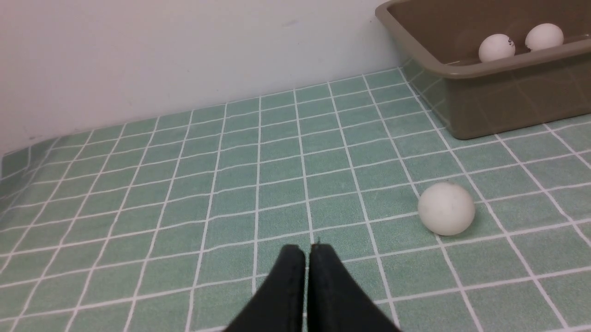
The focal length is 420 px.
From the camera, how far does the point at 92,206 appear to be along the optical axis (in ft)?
1.397

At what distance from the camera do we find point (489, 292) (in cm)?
27.3

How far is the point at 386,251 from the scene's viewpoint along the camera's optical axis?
0.313 metres

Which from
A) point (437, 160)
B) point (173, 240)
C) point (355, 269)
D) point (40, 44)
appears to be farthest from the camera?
point (40, 44)

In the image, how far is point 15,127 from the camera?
0.558m

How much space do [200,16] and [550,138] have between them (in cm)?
39.4

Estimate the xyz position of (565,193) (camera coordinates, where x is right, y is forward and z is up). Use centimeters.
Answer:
(21.1, 32.8, -1.8)

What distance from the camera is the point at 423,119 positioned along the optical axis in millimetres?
447

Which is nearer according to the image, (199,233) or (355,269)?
(355,269)

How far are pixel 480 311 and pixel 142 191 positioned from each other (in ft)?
1.079

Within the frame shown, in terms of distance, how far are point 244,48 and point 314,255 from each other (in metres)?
0.458

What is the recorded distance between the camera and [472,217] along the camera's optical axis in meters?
0.310

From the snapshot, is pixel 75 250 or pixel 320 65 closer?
pixel 75 250

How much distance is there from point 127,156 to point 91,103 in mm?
111

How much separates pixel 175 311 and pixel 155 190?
0.162m

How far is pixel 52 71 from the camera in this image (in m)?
0.519

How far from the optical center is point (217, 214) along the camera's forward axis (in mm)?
383

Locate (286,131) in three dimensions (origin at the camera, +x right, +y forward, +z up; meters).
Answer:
(-0.012, 0.475, 0.045)

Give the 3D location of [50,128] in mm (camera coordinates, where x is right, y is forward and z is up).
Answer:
(-332, 564, 57)

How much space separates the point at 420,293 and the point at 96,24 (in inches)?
17.99

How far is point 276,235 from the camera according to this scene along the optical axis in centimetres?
34.7

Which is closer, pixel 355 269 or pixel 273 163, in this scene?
pixel 355 269

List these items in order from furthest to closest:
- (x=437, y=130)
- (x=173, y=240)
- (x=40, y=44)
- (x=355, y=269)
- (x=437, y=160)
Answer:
(x=40, y=44), (x=437, y=130), (x=437, y=160), (x=173, y=240), (x=355, y=269)
